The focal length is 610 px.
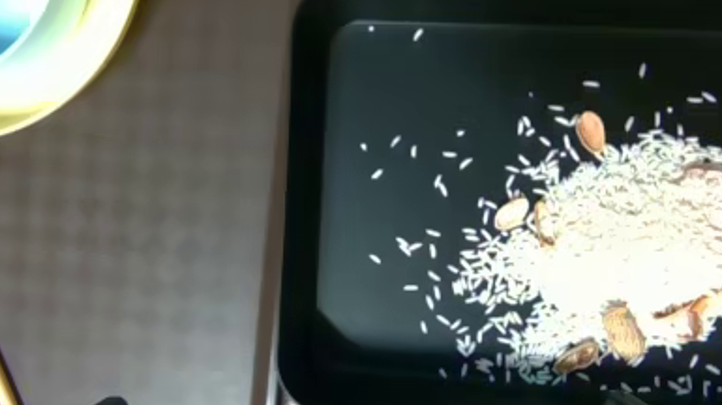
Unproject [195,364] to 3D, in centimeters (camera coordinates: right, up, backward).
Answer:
(-8.2, -8.1, -29.8)

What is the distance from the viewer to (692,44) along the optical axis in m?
0.276

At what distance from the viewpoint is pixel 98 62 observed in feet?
0.934

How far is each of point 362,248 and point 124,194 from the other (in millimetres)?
121

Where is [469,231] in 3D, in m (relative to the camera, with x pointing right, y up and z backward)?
(0.051, -0.014, -0.285)

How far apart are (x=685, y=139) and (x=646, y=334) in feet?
0.297

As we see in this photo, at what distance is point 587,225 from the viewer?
27.9 centimetres

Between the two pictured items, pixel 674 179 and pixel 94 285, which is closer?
pixel 674 179

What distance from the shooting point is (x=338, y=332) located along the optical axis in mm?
292

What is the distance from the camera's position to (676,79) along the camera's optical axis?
10.89 inches

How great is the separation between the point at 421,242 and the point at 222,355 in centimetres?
11.2

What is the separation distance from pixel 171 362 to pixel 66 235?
8.3cm

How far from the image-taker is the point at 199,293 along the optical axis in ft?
0.976

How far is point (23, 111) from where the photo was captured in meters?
0.293

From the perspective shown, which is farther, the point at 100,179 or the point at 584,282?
the point at 100,179

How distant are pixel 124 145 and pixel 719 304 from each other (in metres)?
0.290

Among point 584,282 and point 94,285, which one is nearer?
point 584,282

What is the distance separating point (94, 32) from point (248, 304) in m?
0.148

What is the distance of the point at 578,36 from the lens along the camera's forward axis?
280 mm

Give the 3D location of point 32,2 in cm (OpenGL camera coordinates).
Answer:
(-15.9, 9.7, -29.5)

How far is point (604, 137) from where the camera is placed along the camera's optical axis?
27.9 cm
